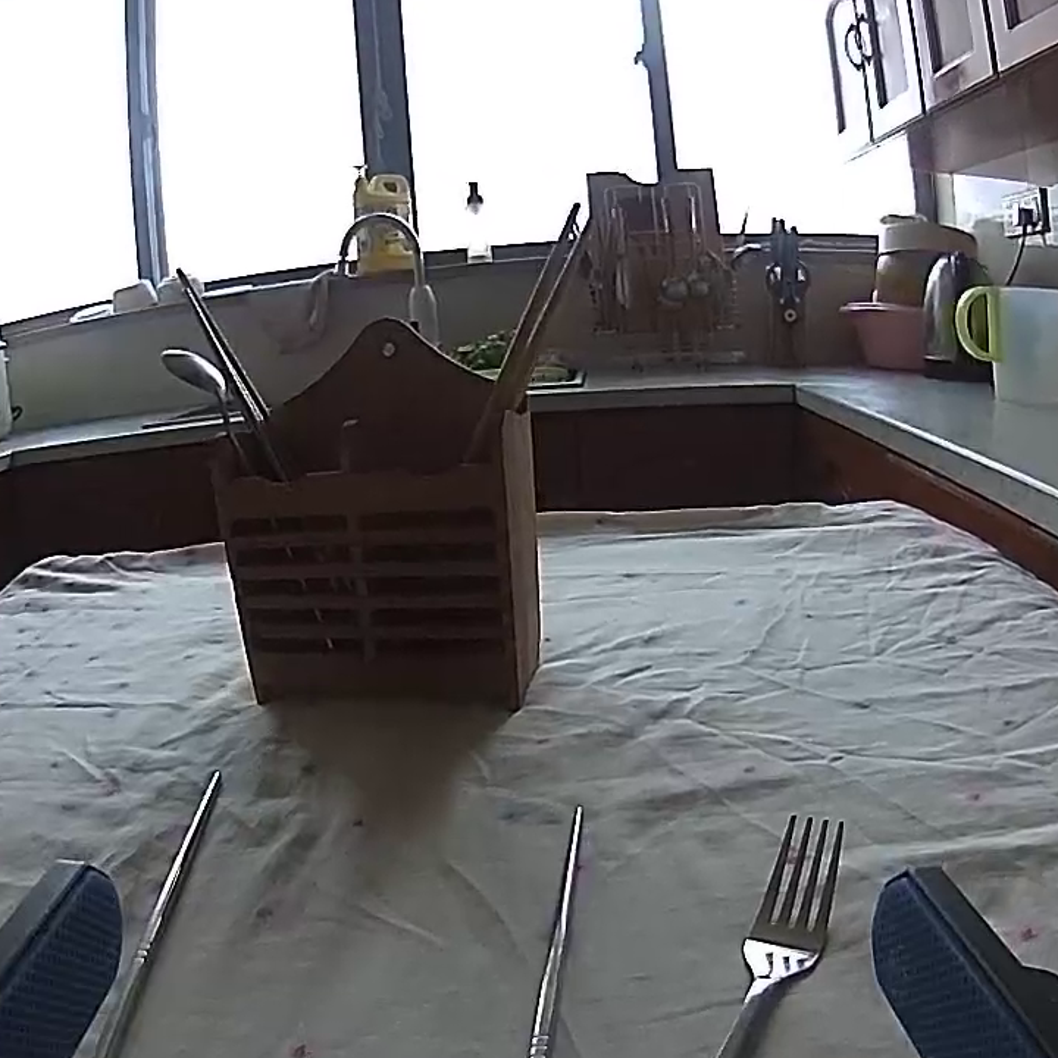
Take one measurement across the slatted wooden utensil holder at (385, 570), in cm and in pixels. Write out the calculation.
Actual size ~ 19.2 cm
Opposite edges: (366, 327), (383, 697)
Apparent size = sqrt((383 - 366)**2 + (697 - 327)**2) = 370 px
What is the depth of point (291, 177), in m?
2.068
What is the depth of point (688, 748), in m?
0.374
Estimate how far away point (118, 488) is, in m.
1.554
